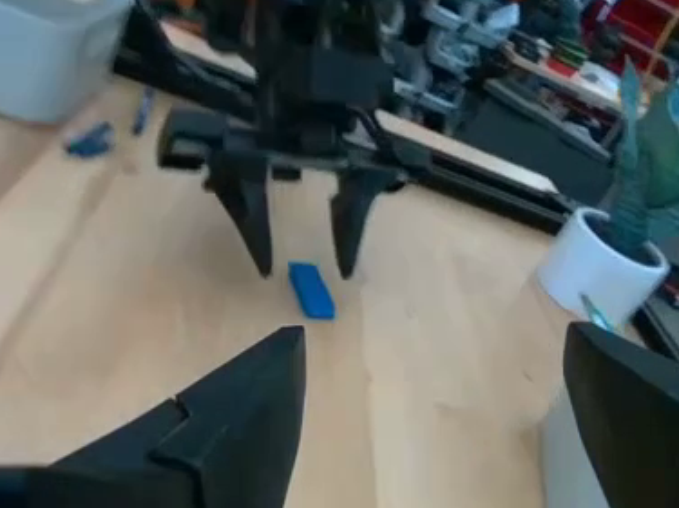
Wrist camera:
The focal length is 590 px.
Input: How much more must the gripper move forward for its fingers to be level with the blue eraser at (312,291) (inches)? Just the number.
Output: 10.4
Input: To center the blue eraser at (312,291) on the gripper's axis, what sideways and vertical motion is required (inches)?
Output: left: 2.2 and down: 4.4
